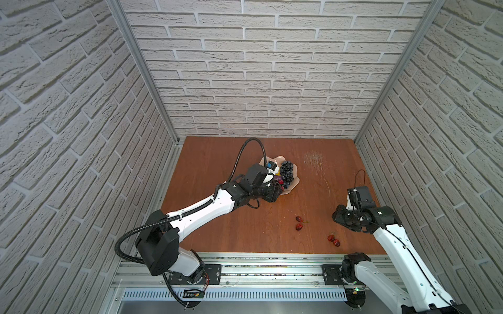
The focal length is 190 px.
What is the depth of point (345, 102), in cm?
108.4
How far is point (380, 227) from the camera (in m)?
0.511
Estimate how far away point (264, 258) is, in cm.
82.0
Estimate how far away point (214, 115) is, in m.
1.136
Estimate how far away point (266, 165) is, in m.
0.710
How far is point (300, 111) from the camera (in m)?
1.123
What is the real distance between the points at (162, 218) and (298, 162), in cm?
84.8
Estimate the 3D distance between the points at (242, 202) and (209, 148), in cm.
69.1
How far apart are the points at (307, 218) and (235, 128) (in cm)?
68.4
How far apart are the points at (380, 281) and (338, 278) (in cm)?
22.8
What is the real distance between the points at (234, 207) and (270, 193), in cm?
17.4
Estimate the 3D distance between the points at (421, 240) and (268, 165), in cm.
71.8
